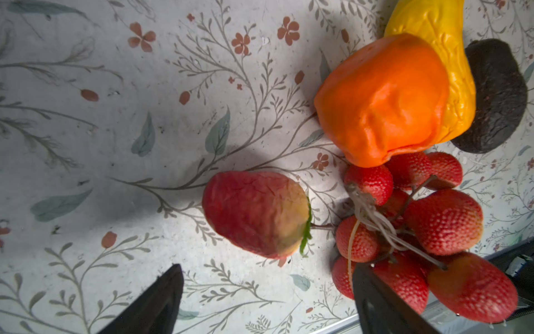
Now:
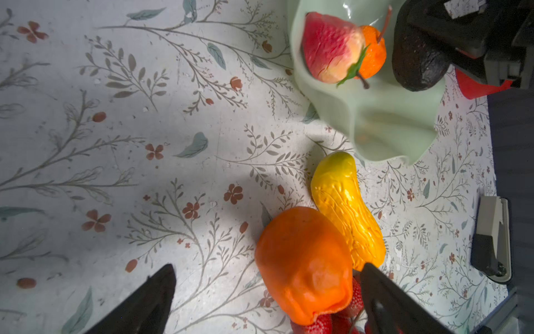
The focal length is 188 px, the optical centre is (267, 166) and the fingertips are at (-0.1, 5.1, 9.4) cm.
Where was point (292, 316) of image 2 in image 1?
[359, 157]
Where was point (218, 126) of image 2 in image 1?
out of view
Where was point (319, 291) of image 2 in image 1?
[404, 117]
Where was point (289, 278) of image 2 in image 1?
[368, 97]
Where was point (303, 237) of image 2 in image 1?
[392, 50]
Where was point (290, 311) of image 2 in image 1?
[360, 148]
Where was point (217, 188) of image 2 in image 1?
[270, 19]
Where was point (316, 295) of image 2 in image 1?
[399, 123]
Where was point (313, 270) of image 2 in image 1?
[403, 84]
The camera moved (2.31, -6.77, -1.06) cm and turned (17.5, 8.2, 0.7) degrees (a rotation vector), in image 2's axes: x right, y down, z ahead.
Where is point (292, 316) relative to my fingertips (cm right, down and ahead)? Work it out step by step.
Match in image 1: (359, 157)
Lens distortion: small, but non-square pixels can throw off triangulation
Depth by eye ≈ 12.9 cm
Right of the camera ≈ 1.7 cm
Down from the camera ≈ 9.6 cm
From the fingertips = (right, down, depth) - fingertips = (1.7, 9.6, 12.9) - (-0.1, 5.1, 9.4) = (1.8, 4.5, 3.5) cm
Would the fingertips close on that exact spot? no
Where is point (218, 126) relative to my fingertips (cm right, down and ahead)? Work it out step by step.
Match in image 1: out of view, so can't triangulate
Depth by eye ≈ 16.2 cm
Right of the camera = (x - centre x) * depth / focal length = (218 - 267) * 16.2 / 188 = -4.2 cm
Down from the camera = (y - centre y) * depth / focal length = (126 - 166) * 16.2 / 188 = -3.4 cm
From the fingertips = (right, down, depth) - fingertips = (-4.2, -3.4, 16.2) - (-0.1, 5.1, 9.4) = (-4.1, -8.5, 6.8) cm
Would the fingertips close on that exact spot? no
